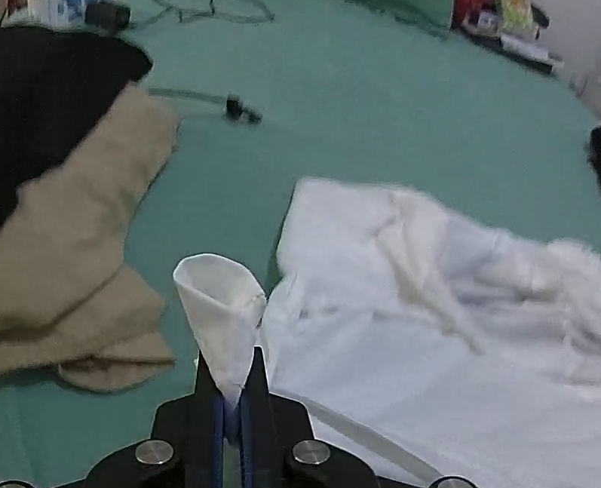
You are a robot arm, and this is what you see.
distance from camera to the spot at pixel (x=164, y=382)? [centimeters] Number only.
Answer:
27.1
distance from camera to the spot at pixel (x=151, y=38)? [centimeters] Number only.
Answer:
64.8
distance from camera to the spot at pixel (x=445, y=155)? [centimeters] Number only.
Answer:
61.9
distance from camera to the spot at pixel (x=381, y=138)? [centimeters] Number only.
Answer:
59.7
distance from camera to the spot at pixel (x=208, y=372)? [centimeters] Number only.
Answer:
10.4
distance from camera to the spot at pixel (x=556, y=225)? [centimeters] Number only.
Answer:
58.5
